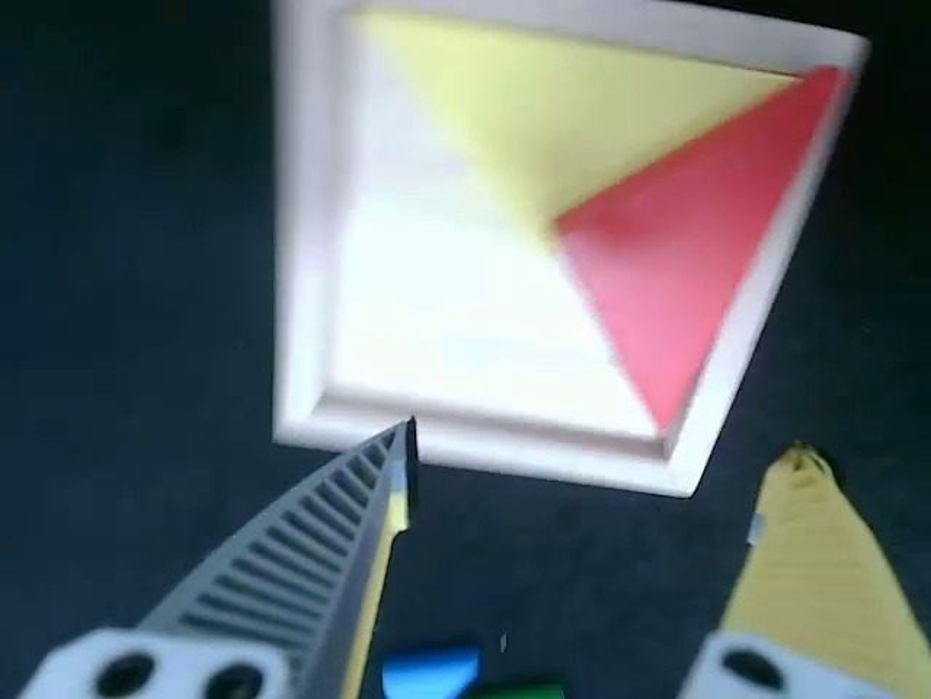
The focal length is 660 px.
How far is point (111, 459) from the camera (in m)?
0.204
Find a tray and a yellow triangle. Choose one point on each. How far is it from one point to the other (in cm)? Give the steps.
Tray: at (298, 291), depth ≈ 17.2 cm
Yellow triangle: at (582, 117), depth ≈ 15.0 cm
Gap in the image plane ≈ 7.9 cm
Depth gap = 17.2 − 15.0 = 2.2 cm
Total distance = √(gap in the image plane² + depth gap²) = √(7.9² + 2.2²) = 8.2 cm
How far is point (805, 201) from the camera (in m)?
0.161
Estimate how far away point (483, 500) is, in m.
0.208
